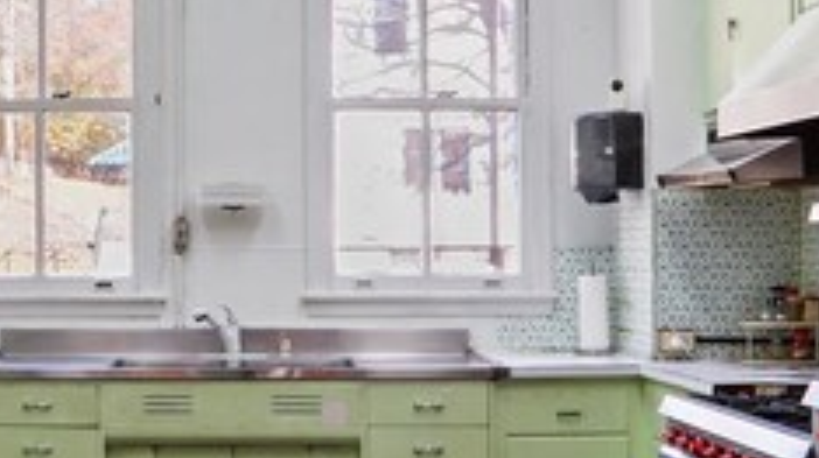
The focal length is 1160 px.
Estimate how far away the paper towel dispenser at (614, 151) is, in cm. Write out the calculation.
Edges: (610, 109), (610, 204)
Actual span ≈ 34.7 cm
Span in pixels = 204 − 109 = 95 px
Depth = focal length × actual span ÷ span in pixels = 1160 × 34.7 ÷ 95 = 423.7 cm
